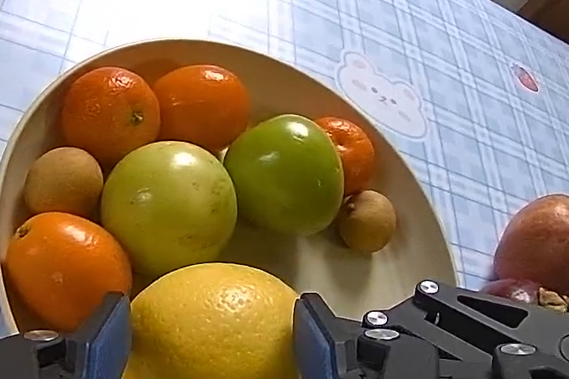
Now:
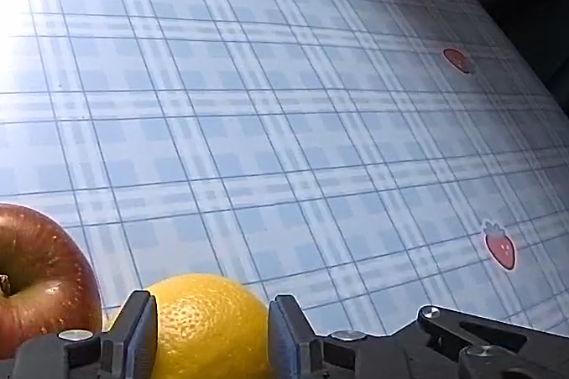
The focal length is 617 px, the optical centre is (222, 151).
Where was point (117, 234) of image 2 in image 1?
hidden
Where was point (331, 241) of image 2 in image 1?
out of view
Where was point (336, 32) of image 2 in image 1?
out of view
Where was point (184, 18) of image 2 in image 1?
out of view
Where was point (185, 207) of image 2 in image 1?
out of view
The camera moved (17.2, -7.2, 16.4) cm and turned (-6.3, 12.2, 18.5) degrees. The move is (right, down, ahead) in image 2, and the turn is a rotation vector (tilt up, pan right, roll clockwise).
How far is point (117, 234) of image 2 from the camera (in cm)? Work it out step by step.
In image 1: hidden, so can't triangulate
Estimated depth ≈ 21.5 cm
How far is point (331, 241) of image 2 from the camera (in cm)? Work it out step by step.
In image 1: out of view, so can't triangulate
Estimated depth ≈ 25.0 cm
